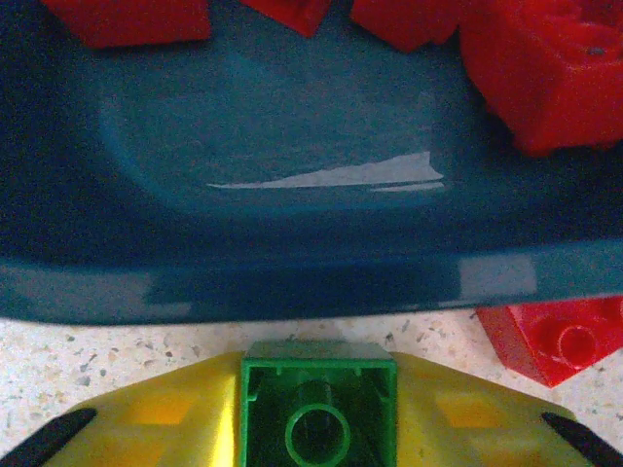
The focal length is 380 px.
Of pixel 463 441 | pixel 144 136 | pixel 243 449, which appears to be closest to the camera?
pixel 463 441

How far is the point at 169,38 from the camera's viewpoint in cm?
9.4

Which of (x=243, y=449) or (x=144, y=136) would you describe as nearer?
(x=243, y=449)

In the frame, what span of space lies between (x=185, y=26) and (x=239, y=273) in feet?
0.264

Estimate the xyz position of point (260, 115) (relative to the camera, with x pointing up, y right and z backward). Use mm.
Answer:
(31, -14, -100)

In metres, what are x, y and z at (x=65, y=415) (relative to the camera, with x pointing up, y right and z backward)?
(-0.030, -0.041, -0.062)

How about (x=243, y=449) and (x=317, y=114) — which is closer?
(x=243, y=449)

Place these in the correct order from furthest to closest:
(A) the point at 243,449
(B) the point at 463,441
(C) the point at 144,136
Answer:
(C) the point at 144,136 → (A) the point at 243,449 → (B) the point at 463,441

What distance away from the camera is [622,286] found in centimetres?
3.7

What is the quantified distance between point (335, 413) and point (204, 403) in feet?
0.087

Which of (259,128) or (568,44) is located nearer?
(568,44)

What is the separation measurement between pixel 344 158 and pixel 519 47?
0.046m

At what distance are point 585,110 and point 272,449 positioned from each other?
0.097m

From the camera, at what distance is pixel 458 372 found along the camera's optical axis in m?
0.078

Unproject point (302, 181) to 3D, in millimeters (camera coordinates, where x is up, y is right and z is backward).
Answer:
(14, -2, -100)

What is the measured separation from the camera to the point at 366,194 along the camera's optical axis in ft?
0.327

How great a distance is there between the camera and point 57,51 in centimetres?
8.9

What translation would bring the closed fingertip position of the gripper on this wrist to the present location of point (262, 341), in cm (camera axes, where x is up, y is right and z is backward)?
(0.6, -1.4, -0.5)

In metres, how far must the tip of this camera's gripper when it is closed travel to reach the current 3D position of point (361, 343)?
0.013

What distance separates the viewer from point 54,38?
0.087 metres

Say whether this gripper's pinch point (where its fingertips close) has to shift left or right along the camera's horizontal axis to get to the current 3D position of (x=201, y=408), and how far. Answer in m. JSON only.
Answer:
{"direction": "left", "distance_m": 0.020}

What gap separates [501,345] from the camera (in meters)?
0.096

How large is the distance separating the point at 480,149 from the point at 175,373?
9.3 cm

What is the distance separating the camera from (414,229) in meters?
0.093

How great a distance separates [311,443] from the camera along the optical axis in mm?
82
